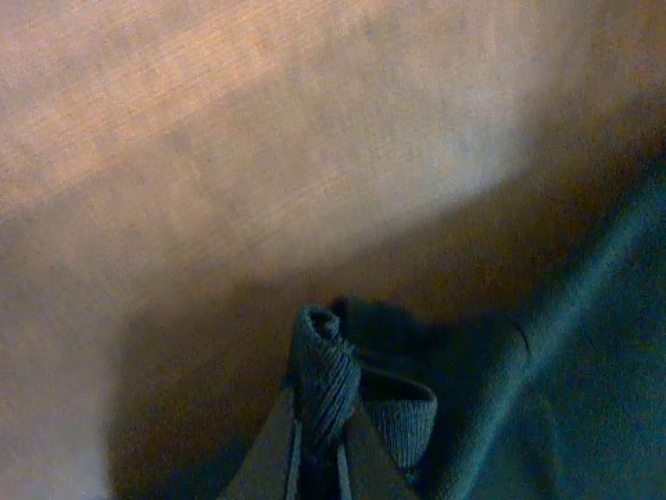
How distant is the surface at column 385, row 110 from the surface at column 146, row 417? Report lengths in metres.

The Euclidean distance from the surface at column 146, row 417 to the surface at column 385, row 110 measures 0.165 m.

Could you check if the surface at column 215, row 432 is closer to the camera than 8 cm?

Nope

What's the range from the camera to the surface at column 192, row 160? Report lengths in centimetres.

Seen from the camera, the surface at column 192, row 160 lies at a depth of 18.4 cm.

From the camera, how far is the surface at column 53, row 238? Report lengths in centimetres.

Along the camera's viewing axis, the surface at column 53, row 238 is 17.4 cm out.

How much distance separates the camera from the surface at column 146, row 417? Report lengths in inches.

From the lens, the surface at column 146, row 417 is about 7.2 in away.

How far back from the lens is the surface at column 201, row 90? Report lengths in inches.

Looking through the camera, the surface at column 201, row 90 is about 7.3 in away.

